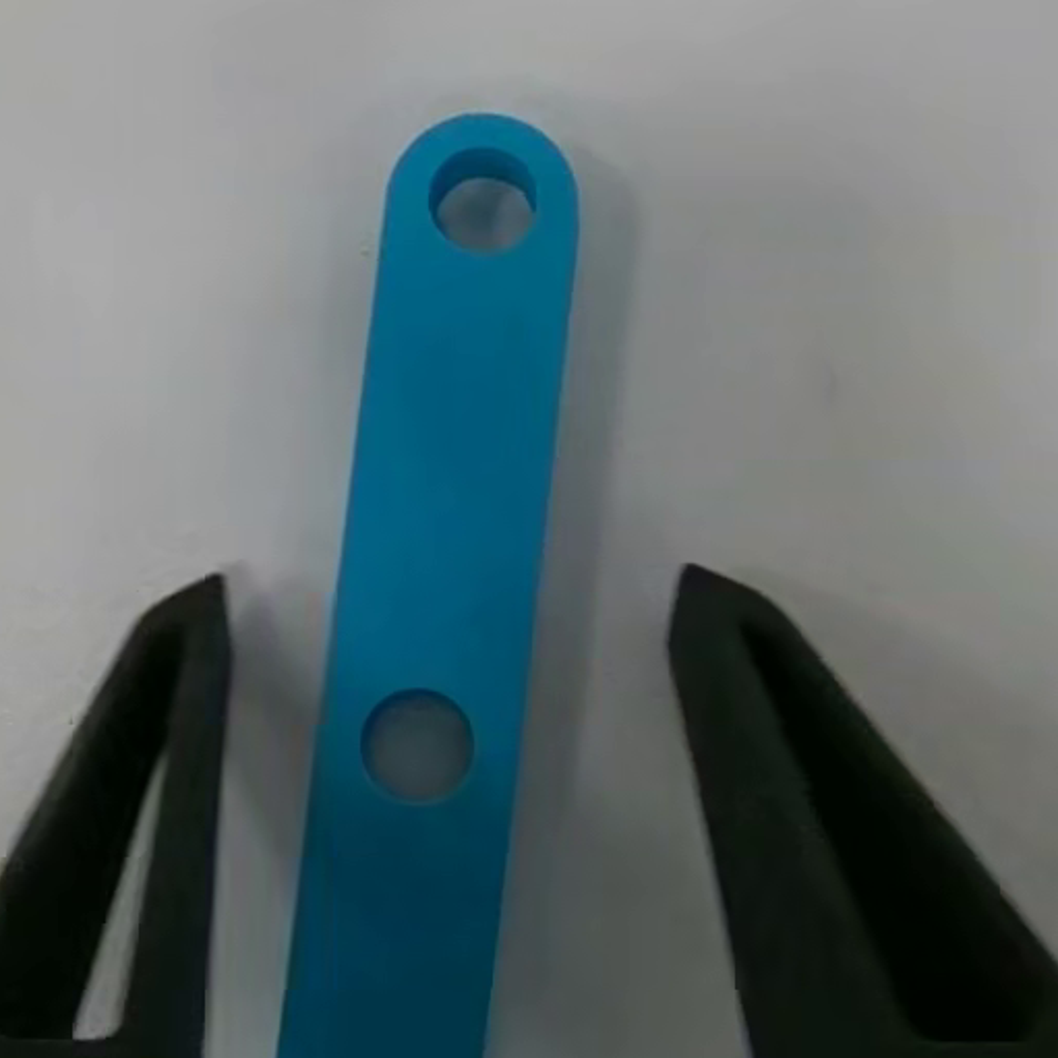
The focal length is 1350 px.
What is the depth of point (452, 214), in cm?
12.4
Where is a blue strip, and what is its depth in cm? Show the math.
Location: (396, 916)
Edges: (323, 709), (521, 733)
Size in pixels = √((521 - 323)² + (733 - 709)²) = 199 px
Actual size ≈ 1.7 cm
Depth = focal length · actual size / size in pixels = 1350 · 1.7 / 199 = 11.5 cm
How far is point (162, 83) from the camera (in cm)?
12.7
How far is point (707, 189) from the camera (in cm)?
12.4
